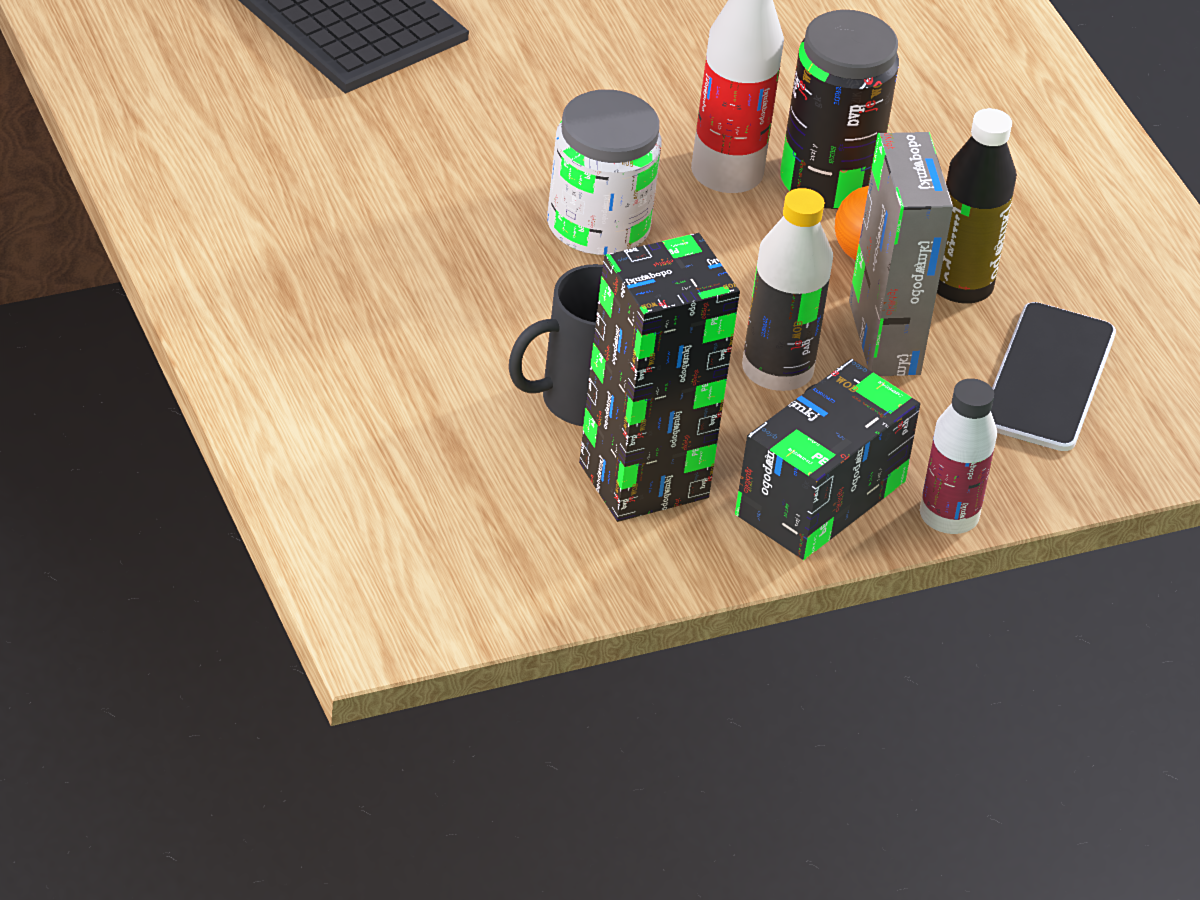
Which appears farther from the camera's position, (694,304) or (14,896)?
(14,896)

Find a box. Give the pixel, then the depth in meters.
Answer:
(658,375), 3.200 meters

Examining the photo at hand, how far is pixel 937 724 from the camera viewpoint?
4482mm

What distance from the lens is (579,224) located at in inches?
137.34

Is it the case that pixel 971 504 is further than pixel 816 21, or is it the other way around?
pixel 816 21

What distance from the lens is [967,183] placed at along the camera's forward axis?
11.261 feet

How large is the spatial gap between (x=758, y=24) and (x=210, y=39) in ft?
1.603

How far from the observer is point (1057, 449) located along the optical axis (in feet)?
11.131

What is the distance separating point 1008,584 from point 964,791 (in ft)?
1.004

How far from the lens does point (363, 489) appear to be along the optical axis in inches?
129.69

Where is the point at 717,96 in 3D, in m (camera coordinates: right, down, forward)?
(0.094, -0.283, 3.523)

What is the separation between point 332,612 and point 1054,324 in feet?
2.180

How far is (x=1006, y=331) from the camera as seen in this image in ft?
11.453

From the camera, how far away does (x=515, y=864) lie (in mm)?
4293

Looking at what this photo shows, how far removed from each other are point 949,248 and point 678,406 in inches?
13.93

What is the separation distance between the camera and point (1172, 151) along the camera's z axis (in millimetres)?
5194

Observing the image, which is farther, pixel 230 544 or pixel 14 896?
pixel 230 544

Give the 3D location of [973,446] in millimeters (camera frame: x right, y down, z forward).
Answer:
(277, -3, 3257)
